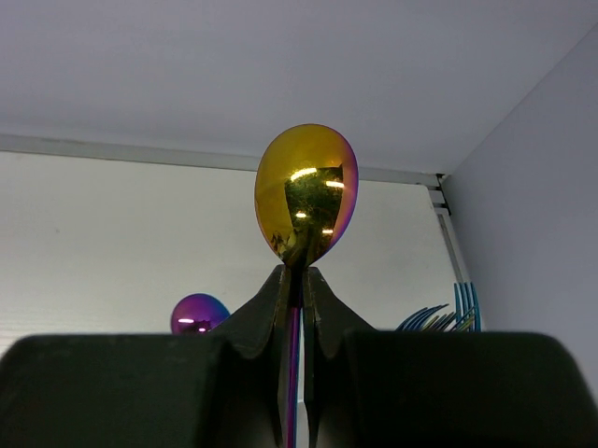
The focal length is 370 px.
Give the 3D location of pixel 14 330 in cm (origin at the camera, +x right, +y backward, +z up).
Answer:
(-23.5, -30.4, -9.1)

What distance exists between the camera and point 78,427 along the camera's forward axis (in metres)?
0.029

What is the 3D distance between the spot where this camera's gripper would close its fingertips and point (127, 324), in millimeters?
243

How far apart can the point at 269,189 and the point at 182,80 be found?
27.7cm

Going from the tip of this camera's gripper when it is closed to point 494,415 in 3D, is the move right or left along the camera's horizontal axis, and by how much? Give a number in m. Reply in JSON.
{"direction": "right", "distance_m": 0.016}

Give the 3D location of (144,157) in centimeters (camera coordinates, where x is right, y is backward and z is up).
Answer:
(-17.4, -42.1, 7.5)

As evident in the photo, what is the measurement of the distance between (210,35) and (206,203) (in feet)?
0.551

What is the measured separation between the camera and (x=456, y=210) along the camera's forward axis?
0.518 metres

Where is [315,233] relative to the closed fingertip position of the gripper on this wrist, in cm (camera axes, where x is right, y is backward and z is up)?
(0.7, 1.4, 1.7)

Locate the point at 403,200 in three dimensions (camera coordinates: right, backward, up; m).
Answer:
(0.140, -0.481, 0.029)

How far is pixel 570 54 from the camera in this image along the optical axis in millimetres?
373

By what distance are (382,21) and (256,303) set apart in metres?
0.317

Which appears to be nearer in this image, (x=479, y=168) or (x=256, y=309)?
(x=256, y=309)

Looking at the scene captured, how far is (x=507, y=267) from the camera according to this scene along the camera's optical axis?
43.5cm

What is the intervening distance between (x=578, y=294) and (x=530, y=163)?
149 millimetres

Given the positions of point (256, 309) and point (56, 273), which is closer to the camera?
point (256, 309)

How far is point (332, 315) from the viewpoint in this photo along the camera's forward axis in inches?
3.61

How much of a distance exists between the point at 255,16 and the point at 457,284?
361 mm

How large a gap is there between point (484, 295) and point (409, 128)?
231mm

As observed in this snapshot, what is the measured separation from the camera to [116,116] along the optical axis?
39.2cm

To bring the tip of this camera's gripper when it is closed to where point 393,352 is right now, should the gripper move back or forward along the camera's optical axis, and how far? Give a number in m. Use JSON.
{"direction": "back", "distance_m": 0.116}

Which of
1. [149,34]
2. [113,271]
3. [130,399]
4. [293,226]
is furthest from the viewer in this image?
[113,271]

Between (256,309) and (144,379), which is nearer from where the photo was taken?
(144,379)

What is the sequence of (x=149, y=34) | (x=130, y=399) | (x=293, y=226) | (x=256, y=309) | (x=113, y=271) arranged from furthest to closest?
(x=113, y=271) → (x=149, y=34) → (x=293, y=226) → (x=256, y=309) → (x=130, y=399)

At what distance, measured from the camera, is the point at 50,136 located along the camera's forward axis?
1.331 feet

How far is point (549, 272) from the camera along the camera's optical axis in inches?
15.12

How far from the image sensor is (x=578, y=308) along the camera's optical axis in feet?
1.162
